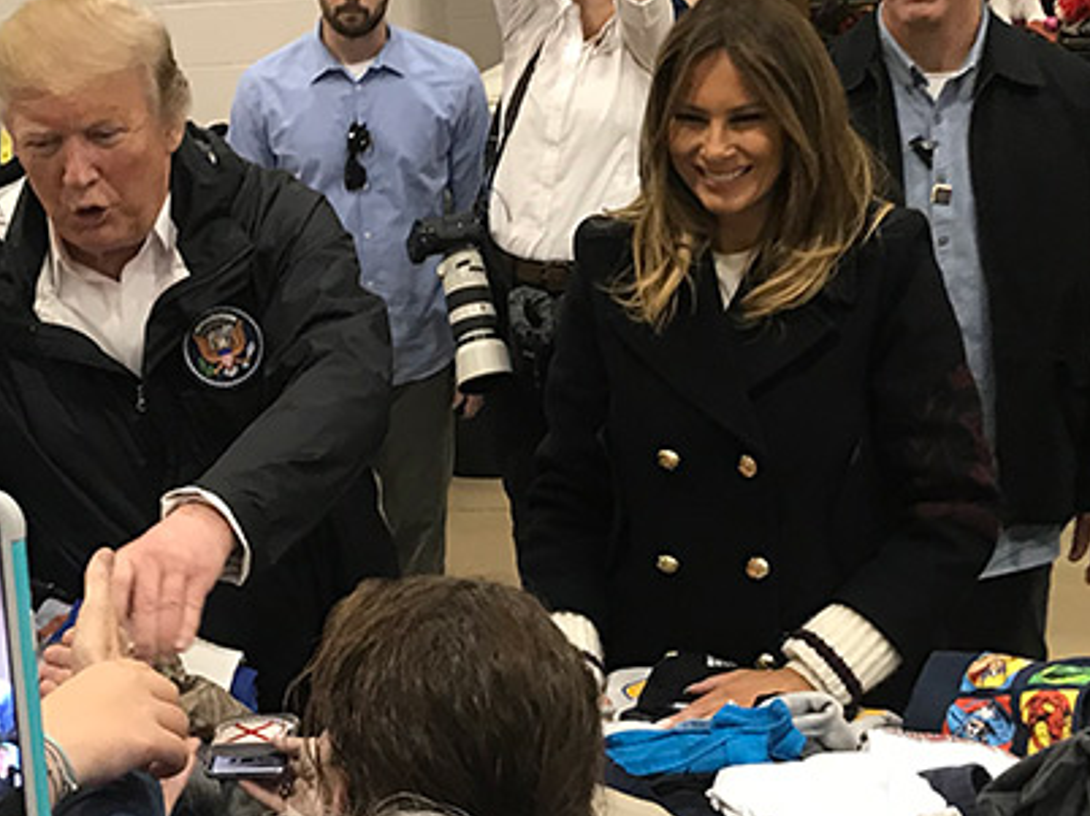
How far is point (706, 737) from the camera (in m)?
2.17
